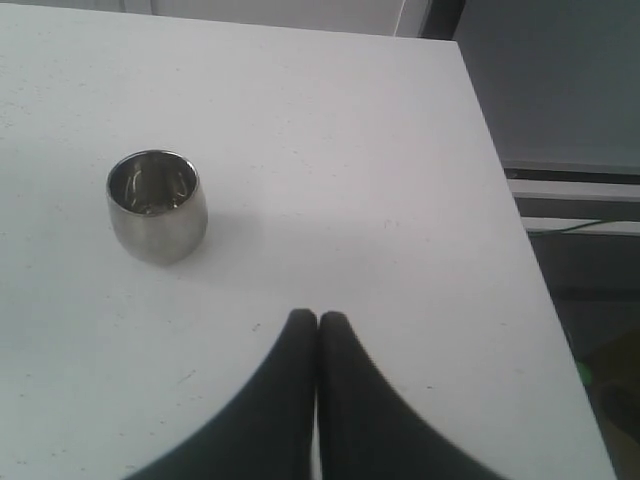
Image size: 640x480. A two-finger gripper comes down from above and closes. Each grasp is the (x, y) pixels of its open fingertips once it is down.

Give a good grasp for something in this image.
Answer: [[98, 218], [214, 193]]

